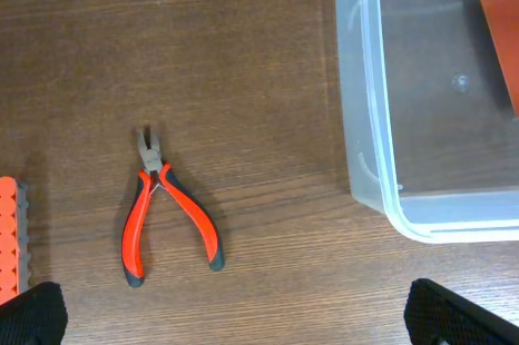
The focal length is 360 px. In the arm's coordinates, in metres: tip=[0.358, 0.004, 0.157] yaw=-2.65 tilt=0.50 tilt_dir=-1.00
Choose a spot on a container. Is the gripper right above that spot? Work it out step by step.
Container: at (473, 175)
Spot straight below the gripper: (246, 228)
Error right in the picture: about 0.163 m
Error up in the picture: about 0.040 m
Picture right, in the arm's axes = (cos(yaw), sin(yaw)) = (cos(-2.65), sin(-2.65)) = (-0.882, -0.472)
Picture up, in the arm's axes = (-sin(yaw), cos(yaw)) = (0.472, -0.882)
Move = error right * picture right + error up * picture up = 0.163 * (-0.882, -0.472) + 0.040 * (0.472, -0.882) = (-0.125, -0.112) m
New position = tip + move = (0.358, 0.004) + (-0.125, -0.112) = (0.233, -0.108) m
Length of the move = sqrt((-0.125)^2 + (-0.112)^2) = 0.168 m
Lined up (within 0.02 m)? 0.168 >= 0.02, so no
